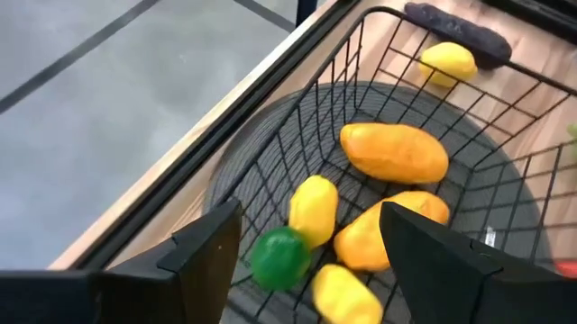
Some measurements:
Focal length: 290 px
gripper approach distance the green round fruit (metres) ... 0.101
the green round fruit lateral displacement from the gripper axis (metres; positive means right) ... -0.018
